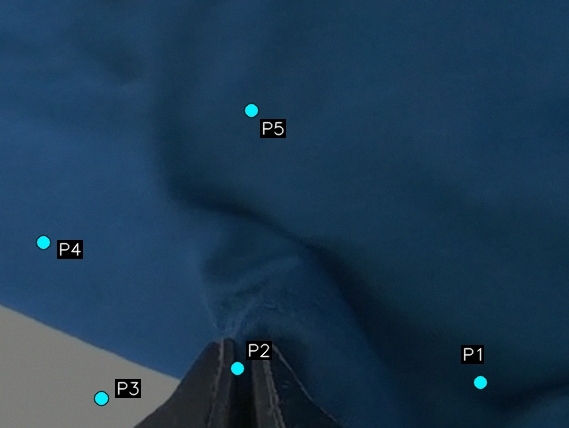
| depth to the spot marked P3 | 216 millimetres |
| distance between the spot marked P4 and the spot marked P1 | 121 millimetres |
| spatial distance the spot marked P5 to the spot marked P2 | 59 millimetres |
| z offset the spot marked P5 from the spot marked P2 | 30 millimetres |
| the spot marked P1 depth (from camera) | 165 millimetres |
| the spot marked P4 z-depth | 193 millimetres |
